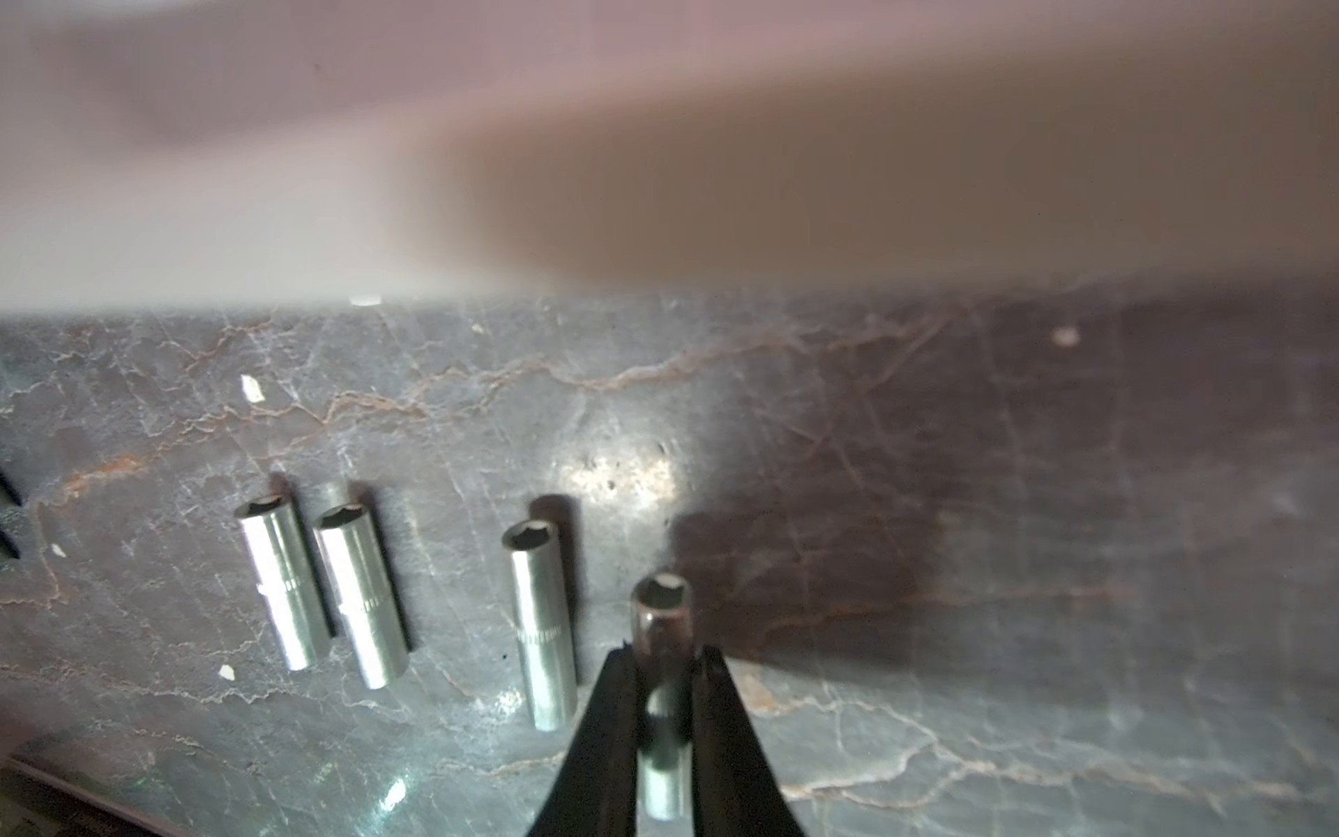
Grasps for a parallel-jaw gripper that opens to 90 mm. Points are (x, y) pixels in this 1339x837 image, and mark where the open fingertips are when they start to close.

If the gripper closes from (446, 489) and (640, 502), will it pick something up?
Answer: No

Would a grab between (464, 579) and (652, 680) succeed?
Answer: Yes

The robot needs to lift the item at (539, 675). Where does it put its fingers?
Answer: [[494, 610], [618, 633]]

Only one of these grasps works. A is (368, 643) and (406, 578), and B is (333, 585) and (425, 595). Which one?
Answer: B

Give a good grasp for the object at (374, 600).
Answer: [[342, 467], [404, 694]]

